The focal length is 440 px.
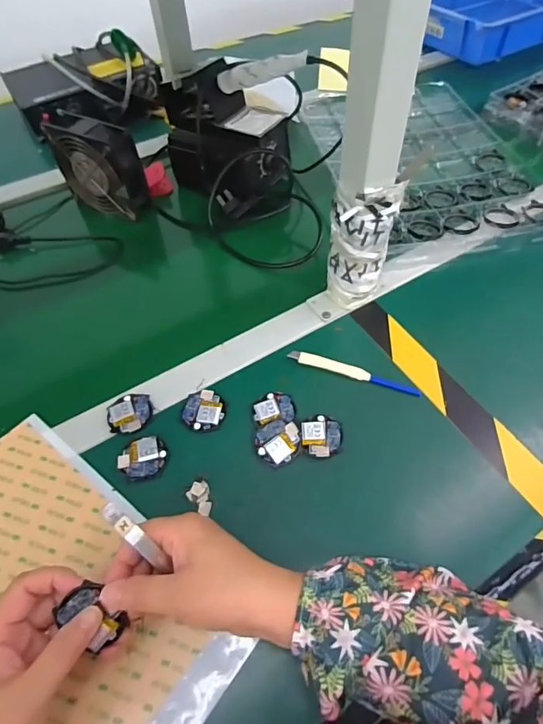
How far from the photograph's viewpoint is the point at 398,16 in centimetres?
27.8

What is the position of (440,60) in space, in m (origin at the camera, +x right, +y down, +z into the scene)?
(0.377, -0.670, 0.927)

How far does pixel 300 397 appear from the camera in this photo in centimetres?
45.2

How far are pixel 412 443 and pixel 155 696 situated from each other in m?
0.29

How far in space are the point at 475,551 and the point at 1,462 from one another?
0.44m

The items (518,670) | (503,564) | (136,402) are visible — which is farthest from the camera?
(136,402)

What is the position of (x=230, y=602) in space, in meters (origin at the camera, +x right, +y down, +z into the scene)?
(-0.025, 0.149, 0.285)

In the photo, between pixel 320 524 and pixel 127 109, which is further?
pixel 127 109

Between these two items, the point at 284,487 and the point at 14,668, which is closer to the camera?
the point at 14,668

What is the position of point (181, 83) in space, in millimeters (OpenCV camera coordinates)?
(-129, -402, 622)

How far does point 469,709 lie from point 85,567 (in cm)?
29.7

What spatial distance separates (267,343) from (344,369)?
0.09 meters

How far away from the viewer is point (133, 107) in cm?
77.0

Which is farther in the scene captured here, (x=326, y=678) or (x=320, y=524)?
(x=320, y=524)

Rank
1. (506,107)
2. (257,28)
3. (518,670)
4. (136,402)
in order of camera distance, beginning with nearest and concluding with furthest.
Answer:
(518,670) → (136,402) → (506,107) → (257,28)

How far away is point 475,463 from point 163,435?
0.30m

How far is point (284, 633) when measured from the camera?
28.7 cm

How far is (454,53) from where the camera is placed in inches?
35.45

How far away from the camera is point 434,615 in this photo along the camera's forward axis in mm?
295

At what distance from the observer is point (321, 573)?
1.008 ft

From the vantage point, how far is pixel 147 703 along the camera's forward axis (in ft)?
1.09

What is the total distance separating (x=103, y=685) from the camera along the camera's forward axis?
0.34 m

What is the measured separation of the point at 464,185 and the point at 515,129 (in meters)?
0.20
